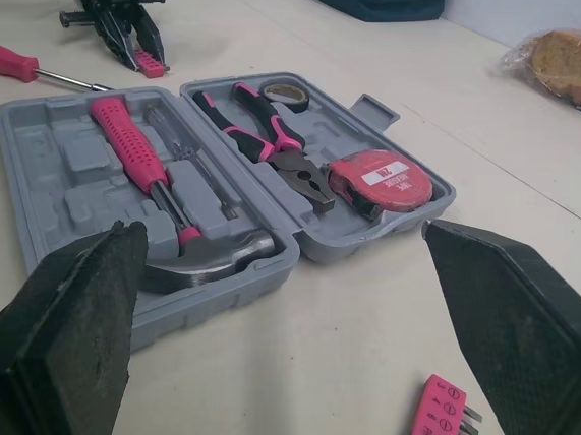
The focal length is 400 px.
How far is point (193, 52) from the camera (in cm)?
42.8
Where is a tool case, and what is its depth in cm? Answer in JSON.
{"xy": [71, 188], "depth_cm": 21.9}
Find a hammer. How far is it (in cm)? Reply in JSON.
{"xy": [207, 261], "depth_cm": 18.5}
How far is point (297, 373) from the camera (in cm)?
17.2
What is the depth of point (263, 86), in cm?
35.2
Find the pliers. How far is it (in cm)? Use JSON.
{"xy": [282, 150], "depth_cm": 27.7}
